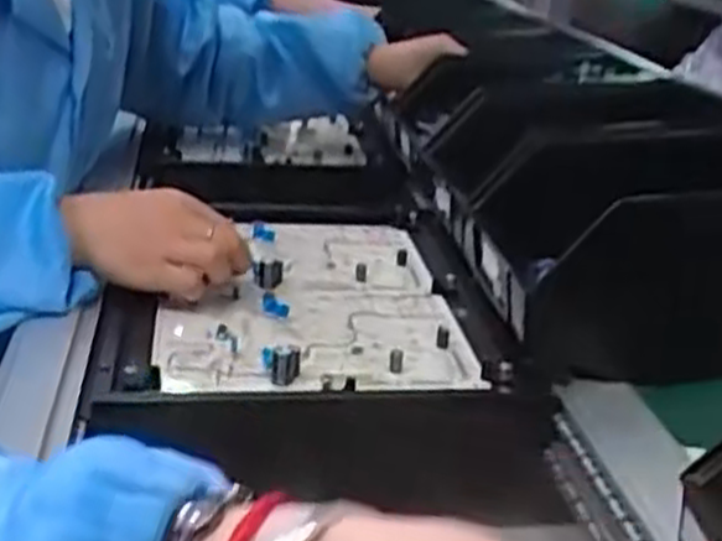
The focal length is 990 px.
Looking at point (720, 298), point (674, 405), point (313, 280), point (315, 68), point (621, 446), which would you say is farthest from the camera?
point (315, 68)

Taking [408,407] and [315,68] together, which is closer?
[408,407]

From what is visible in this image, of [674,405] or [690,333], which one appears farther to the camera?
[690,333]

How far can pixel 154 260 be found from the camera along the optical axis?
64.1 centimetres

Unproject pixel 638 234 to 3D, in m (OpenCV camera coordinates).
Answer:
(0.170, -0.022, 0.601)

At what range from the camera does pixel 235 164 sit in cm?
96.2

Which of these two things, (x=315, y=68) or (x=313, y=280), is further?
(x=315, y=68)

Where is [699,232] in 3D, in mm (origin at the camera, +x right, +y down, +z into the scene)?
(206, -23, 599)

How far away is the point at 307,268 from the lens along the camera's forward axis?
0.751 meters

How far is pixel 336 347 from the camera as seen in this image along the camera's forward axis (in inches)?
24.61

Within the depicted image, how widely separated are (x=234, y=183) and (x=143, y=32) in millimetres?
165

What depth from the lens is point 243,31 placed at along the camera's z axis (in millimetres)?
961

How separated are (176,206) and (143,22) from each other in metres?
0.324

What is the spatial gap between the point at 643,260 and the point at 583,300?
0.059m

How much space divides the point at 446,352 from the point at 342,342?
6.7 centimetres

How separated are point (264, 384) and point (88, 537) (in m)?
0.336

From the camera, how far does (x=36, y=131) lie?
73.1 cm

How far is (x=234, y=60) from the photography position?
3.303ft

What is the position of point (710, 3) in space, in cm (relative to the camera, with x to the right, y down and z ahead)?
(36.3, -27.8, 102.3)

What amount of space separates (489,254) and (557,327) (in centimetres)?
8.3

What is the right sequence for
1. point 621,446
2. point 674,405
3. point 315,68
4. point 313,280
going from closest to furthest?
point 621,446, point 674,405, point 313,280, point 315,68

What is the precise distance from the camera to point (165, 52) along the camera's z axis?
0.955m

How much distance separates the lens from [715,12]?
1.045 meters
